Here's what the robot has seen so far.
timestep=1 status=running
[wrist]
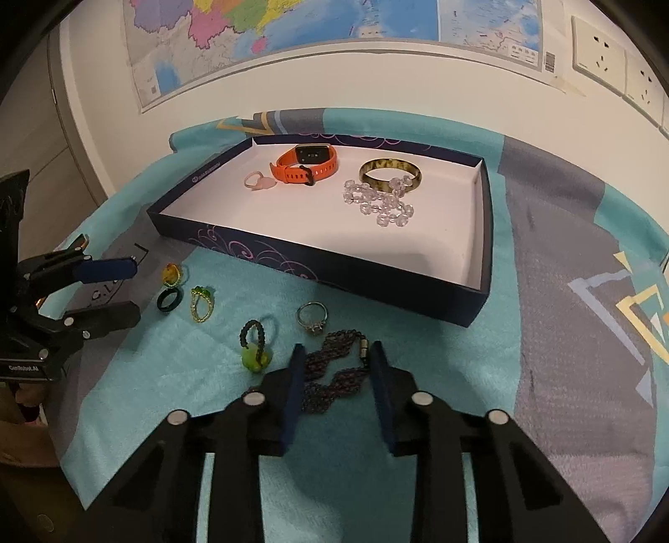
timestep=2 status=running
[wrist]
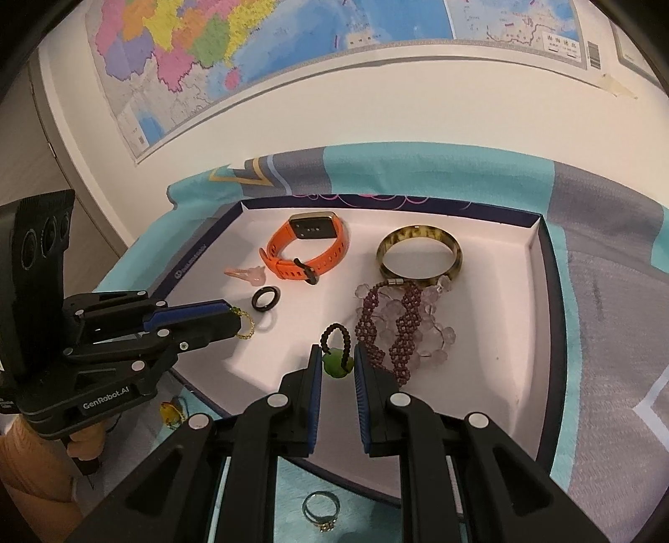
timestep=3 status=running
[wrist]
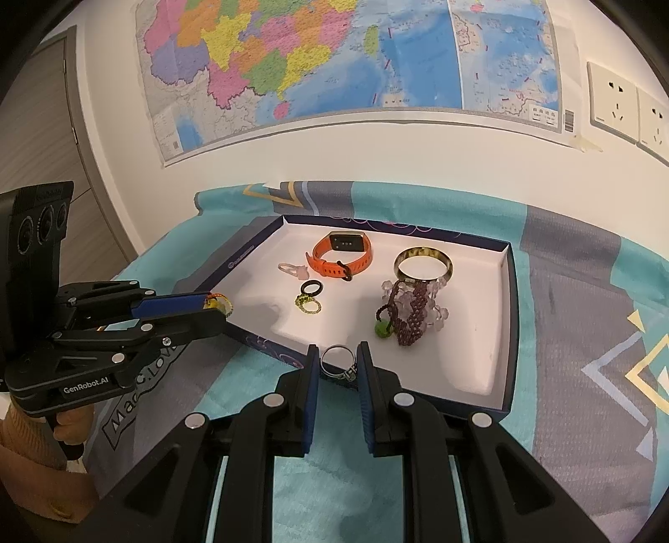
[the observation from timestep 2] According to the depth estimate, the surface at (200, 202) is 42.5cm from the camera.
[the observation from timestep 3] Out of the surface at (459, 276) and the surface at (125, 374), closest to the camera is the surface at (125, 374).
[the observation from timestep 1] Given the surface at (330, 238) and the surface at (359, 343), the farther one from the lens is the surface at (330, 238).
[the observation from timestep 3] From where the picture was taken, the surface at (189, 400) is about 18.4cm away.
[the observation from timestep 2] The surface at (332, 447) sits 11.2cm from the camera.
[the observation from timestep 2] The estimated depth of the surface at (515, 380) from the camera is 10.6cm.
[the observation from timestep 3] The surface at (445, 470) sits 4.8cm from the camera.
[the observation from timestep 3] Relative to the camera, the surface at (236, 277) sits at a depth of 28.6cm.
